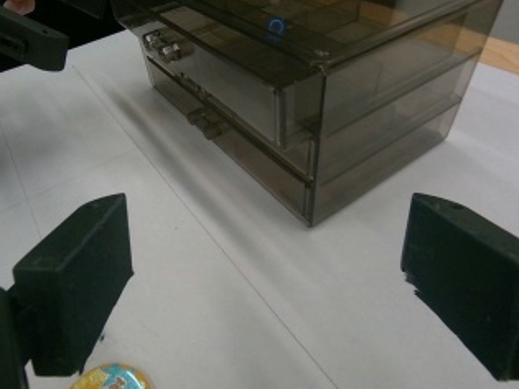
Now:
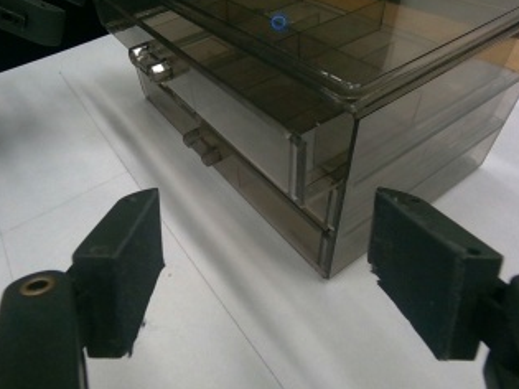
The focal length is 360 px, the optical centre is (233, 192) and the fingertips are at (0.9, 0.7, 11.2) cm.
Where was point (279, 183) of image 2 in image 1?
[267, 133]
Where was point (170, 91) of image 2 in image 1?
[176, 77]
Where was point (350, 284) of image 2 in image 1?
[331, 232]
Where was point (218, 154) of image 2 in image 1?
[218, 129]
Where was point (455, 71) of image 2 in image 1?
[406, 46]
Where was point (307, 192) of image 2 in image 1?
[289, 140]
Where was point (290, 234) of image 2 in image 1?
[280, 194]
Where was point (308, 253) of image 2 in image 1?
[295, 207]
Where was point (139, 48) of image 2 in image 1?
[151, 34]
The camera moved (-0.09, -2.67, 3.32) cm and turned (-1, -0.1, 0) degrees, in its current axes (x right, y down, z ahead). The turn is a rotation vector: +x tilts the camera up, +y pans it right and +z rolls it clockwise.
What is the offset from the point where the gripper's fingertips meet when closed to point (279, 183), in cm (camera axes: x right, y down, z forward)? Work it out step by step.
Match in image 1: (267, 133)
Lens distortion: small
With the camera's turn undone = (267, 133) rotated by (1, 0.1, 0) degrees = (268, 127)
Parallax in y = 127 - 183 = -56 px
Pixels from centre = 127 - 192 = -65 px
Depth = (focal length * move down - pixels from centre * move ahead) / parallax = (360 * (-2.67) - (-65) * 3.32) / (-56) = (-961.2 - (-215.8)) / (-56) = -745.4 / (-56) = 13.3 cm
Right of the camera = (x - centre x) * depth / focal length = (279 - 233) * 13.3 / 360 = 1.7 cm
Down from the camera = (y - centre y) * depth / focal length = (183 - 192) * 13.3 / 360 = -0.3 cm
Offset = (right, down, depth) - fingertips = (1.7, -0.3, 13.3) - (0.9, 0.7, 11.2) = (0.8, -1.0, 2.1) cm
Between the fingers? no
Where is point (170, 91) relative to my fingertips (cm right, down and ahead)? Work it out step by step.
Match in image 1: (176, 77)
Lens distortion: small
With the camera's turn undone = (176, 77) rotated by (1, 0.1, 0) degrees = (176, 70)
Parallax in y = 70 - 91 = -21 px
Pixels from centre = 70 - 192 = -122 px
Depth = (focal length * move down - pixels from centre * move ahead) / parallax = (360 * (-2.67) - (-122) * 3.32) / (-21) = (-961.2 - (-405.04)) / (-21) = -556.16 / (-21) = 26.5 cm
Right of the camera = (x - centre x) * depth / focal length = (170 - 233) * 26.5 / 360 = -4.6 cm
Down from the camera = (y - centre y) * depth / focal length = (91 - 192) * 26.5 / 360 = -7.4 cm
Offset = (right, down, depth) - fingertips = (-4.6, -7.4, 26.5) - (0.9, 0.7, 11.2) = (-5.5, -8.1, 15.3) cm
Between the fingers? no
